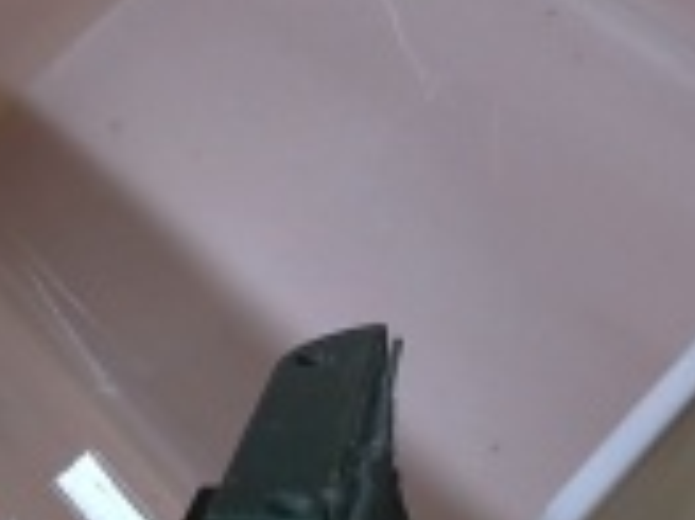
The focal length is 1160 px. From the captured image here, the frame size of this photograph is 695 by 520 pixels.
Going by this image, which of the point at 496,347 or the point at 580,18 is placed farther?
the point at 580,18

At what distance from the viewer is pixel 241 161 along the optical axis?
27.0 centimetres

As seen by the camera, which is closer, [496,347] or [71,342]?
[496,347]

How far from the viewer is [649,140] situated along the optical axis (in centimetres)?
23.8

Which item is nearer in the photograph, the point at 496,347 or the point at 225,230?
the point at 496,347

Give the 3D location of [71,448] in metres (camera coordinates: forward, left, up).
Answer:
(0.246, 0.057, -0.040)

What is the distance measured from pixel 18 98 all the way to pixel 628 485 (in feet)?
0.82

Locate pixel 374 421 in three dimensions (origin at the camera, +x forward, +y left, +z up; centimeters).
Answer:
(8.8, -0.2, -1.2)

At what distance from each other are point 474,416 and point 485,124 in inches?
2.63

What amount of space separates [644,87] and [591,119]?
13mm

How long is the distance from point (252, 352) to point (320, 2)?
3.54 inches

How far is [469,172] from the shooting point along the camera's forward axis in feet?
0.82

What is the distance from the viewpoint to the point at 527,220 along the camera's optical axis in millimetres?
239

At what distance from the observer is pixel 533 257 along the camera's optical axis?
0.23 meters

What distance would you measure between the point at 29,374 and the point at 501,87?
4.76 inches

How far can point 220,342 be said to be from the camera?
9.85 inches

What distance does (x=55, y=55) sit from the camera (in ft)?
0.99

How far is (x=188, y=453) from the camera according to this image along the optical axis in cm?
24.0

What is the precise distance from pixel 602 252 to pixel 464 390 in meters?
0.04

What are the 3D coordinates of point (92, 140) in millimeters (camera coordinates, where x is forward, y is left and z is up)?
(287, 60, 28)

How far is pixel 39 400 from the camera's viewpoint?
253 millimetres
